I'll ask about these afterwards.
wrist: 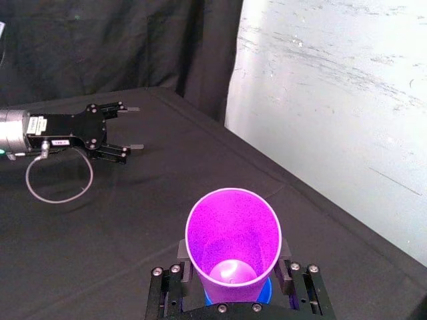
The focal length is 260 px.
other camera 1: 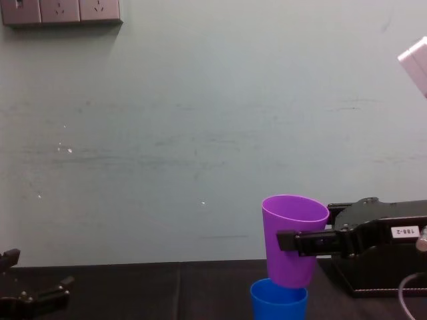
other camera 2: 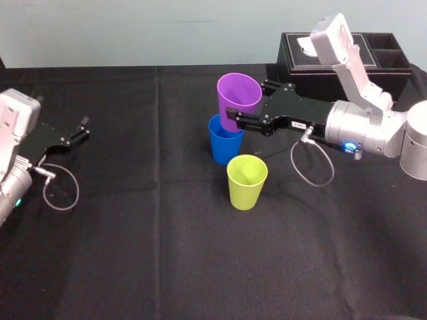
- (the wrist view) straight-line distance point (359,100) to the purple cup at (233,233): 59.6cm.
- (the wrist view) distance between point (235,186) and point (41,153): 30.5cm.
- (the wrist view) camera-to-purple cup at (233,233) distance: 18.8cm.
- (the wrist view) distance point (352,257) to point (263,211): 28.5cm.
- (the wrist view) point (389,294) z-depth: 33.3cm.
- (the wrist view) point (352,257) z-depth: 37.5cm.
